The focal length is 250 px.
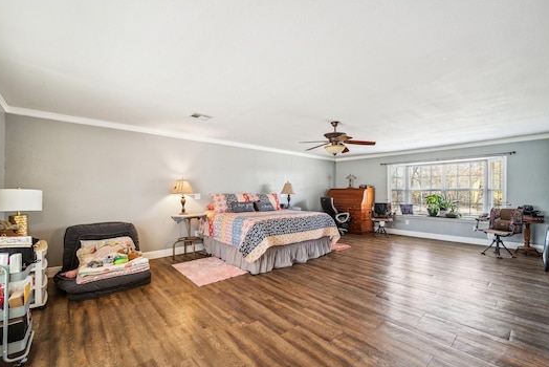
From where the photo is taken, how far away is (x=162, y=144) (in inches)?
200

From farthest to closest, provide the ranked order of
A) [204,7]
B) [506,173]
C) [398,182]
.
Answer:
[398,182]
[506,173]
[204,7]

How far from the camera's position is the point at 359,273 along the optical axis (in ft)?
12.2

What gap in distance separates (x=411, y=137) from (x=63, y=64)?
18.1 feet

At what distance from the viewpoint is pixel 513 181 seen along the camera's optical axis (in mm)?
5060

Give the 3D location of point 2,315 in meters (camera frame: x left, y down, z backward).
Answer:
(1.87, 0.92, -1.85)

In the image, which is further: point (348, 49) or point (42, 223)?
point (42, 223)

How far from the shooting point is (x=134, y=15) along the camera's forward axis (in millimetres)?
1812

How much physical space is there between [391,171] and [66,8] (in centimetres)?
730

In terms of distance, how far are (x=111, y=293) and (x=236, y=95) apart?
114 inches

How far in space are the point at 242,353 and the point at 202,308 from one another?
97 cm

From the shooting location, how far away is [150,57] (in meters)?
2.35

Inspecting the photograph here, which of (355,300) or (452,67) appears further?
(355,300)

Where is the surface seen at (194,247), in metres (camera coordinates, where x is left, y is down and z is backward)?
(1.62, 1.35, -5.29)

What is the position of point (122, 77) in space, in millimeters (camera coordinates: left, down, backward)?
(1524, -1065, -2750)

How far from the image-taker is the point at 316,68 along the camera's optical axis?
8.00ft

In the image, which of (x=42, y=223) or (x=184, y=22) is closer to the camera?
(x=184, y=22)

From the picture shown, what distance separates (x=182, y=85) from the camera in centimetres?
292

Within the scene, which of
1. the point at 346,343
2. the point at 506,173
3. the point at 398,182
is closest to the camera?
the point at 346,343

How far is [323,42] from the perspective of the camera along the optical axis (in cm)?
201

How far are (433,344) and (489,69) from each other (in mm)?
2572

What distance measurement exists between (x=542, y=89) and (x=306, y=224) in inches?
141

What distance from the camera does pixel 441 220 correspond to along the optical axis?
6.10m
